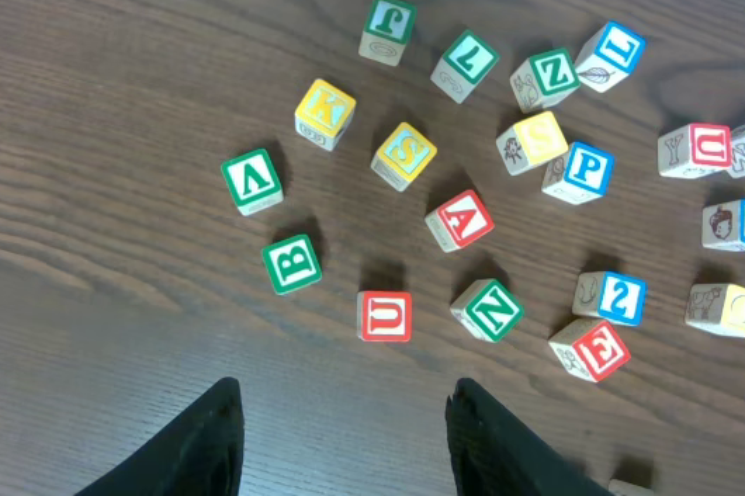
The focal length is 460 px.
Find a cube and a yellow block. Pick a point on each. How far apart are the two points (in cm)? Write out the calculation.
Cube: pixel (325, 111), depth ≈ 29.3 cm
Yellow block: pixel (405, 152), depth ≈ 29.4 cm
Offset across the image ≈ 5.8 cm
Depth offset = 29.4 - 29.3 = 0.1 cm
Total distance = √(offset across the image² + depth offset²) = √(5.8² + 0.1²) = 5.8 cm
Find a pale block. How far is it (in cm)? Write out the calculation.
Position in the image: (727, 308)
Opposite edges: (722, 335), (732, 284)
Size in the image = √((732 - 722)² + (335 - 284)²) = 52 px
True size ≈ 3.5 cm
Depth = focal length · true size / size in the image = 460 · 3.5 / 52 = 31.0 cm
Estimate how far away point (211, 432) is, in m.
0.072
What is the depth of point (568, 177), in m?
0.301
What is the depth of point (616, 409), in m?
0.316
